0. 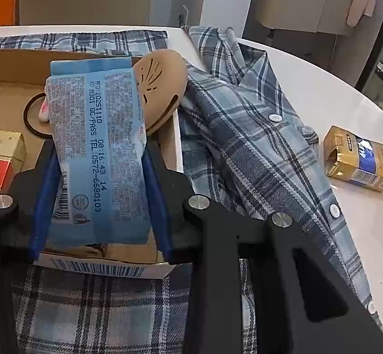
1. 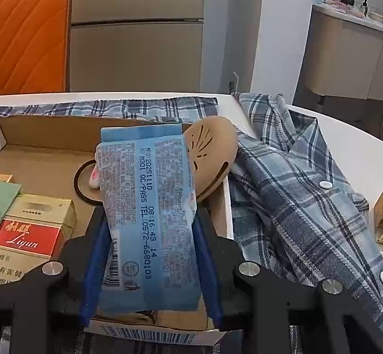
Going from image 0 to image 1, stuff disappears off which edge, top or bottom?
bottom
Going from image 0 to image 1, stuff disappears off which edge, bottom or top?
bottom
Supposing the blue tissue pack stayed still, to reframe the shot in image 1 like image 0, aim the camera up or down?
down
